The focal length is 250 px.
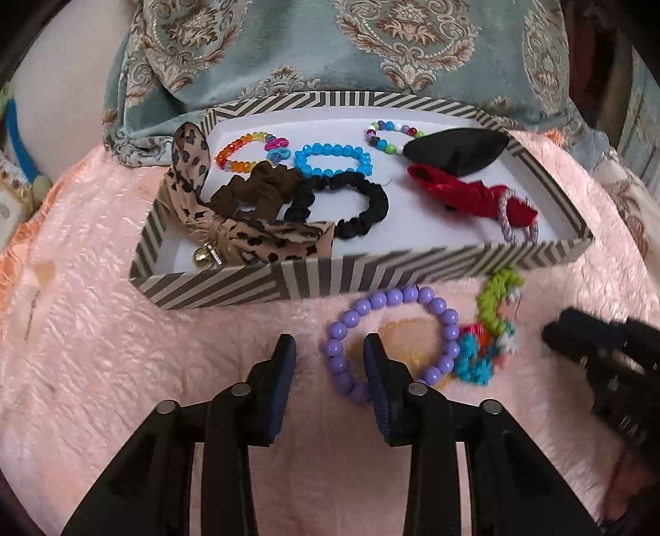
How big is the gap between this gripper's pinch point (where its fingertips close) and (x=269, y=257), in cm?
5.5

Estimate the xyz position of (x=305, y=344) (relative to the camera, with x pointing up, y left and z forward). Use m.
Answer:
(-0.033, 0.012, 0.119)

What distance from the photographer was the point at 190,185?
0.130 m

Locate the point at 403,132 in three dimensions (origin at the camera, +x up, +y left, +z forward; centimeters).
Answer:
(15.6, -7.9, 23.5)

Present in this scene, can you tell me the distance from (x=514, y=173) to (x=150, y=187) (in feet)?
1.266

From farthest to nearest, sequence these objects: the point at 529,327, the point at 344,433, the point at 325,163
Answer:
the point at 325,163 > the point at 529,327 > the point at 344,433

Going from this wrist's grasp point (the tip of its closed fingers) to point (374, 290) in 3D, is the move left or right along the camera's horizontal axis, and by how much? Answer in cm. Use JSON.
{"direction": "right", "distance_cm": 2.3}

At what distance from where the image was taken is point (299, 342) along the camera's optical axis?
0.120 meters

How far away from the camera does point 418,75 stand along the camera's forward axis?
0.249 meters

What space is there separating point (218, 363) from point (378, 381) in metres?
0.076

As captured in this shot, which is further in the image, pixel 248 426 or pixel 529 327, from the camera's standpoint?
pixel 529 327

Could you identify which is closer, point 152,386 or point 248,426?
point 248,426

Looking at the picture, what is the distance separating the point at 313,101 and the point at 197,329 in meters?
0.251

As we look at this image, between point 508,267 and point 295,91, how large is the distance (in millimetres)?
301

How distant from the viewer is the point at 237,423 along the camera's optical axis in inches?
2.63

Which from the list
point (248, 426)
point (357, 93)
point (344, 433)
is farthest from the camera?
point (357, 93)

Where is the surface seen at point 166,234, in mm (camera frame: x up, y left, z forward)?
(27, 105, 137)

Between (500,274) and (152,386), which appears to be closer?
(152,386)

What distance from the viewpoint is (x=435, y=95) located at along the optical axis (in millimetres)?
264

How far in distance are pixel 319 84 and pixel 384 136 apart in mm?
123

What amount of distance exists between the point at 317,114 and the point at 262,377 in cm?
26.6

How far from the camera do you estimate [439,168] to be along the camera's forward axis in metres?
0.166

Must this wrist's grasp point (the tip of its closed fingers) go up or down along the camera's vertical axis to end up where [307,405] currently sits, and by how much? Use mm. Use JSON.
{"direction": "down", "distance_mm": 22}

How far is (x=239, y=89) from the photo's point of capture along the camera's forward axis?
0.249 m

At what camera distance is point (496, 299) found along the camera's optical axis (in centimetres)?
12.7

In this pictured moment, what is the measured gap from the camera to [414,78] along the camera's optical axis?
25.0 cm

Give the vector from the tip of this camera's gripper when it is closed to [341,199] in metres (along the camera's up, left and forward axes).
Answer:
(0.089, -0.008, 0.042)
